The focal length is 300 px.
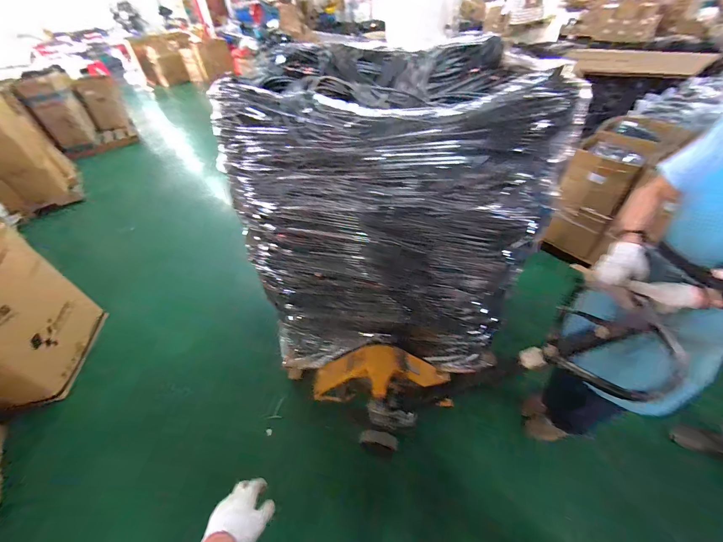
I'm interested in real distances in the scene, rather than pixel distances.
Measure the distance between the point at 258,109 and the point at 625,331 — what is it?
3.907 feet

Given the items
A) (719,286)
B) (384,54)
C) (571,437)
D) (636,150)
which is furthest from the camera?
(636,150)

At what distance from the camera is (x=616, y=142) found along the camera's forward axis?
189.2 cm

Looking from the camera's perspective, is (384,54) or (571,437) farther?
(384,54)

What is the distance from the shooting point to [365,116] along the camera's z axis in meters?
0.864

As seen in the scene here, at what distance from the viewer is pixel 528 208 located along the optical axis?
3.067 feet

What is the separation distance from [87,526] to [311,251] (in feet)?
4.819

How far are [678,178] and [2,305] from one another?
2.628 meters

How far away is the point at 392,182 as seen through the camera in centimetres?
100.5

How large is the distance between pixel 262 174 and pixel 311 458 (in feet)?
4.454

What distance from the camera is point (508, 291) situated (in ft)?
4.036

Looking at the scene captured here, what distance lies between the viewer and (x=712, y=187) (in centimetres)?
79.9

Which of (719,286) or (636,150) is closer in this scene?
(719,286)

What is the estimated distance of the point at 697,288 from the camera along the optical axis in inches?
29.59

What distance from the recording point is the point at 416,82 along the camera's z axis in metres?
1.130

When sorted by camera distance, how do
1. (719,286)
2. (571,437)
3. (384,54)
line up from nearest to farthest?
(719,286) → (571,437) → (384,54)

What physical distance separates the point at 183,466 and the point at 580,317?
5.976 ft

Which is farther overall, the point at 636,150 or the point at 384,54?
the point at 636,150

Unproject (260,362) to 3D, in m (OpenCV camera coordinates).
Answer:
(-0.600, 0.542, 1.807)

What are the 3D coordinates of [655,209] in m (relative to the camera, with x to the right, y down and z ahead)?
(0.914, -0.190, 0.948)

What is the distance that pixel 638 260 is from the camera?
81.9 centimetres

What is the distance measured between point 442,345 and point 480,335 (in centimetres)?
17.1

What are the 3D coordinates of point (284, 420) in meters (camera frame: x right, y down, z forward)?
(-0.403, 0.780, 1.590)
